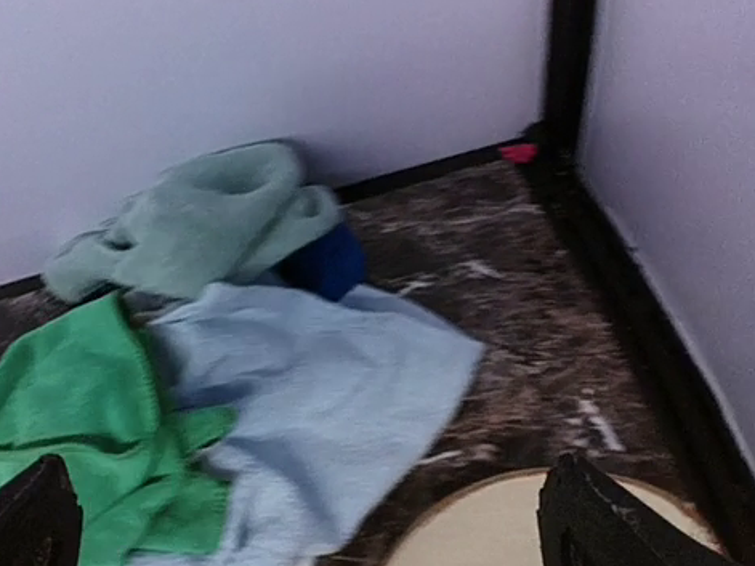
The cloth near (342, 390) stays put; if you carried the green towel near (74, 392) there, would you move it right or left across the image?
Right
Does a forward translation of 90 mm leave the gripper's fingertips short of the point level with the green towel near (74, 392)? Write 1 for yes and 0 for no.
1
